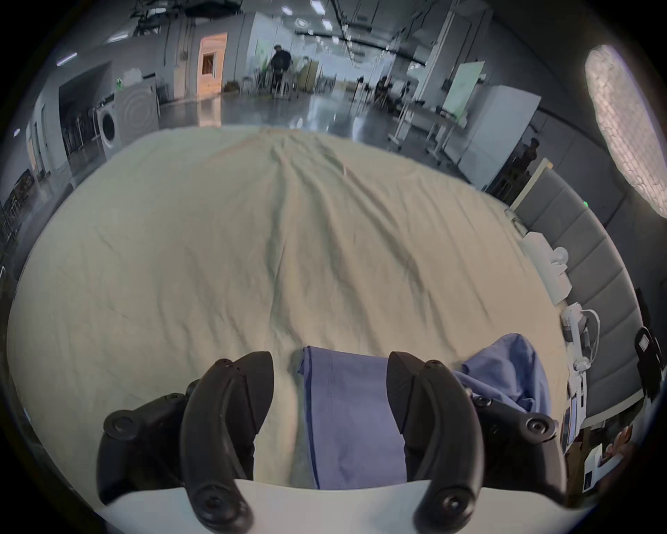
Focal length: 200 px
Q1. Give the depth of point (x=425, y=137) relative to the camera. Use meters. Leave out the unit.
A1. 3.695

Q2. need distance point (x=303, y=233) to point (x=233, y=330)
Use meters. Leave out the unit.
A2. 0.168

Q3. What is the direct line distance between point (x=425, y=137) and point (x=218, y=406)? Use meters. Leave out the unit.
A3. 5.310

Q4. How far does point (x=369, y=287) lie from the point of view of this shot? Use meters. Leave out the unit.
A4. 0.256

